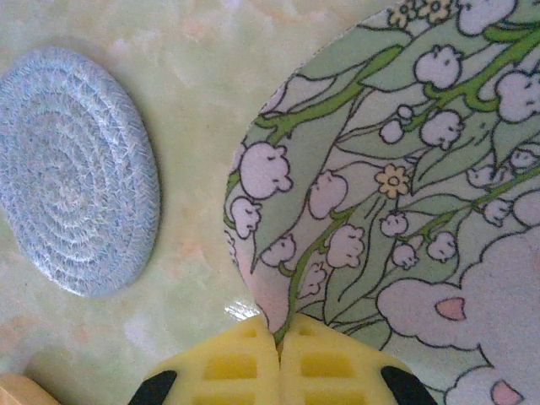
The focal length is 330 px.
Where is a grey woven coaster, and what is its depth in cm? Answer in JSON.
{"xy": [79, 187], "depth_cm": 13.4}
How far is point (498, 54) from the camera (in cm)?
6.7
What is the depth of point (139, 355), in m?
0.146
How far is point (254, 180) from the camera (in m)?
0.078
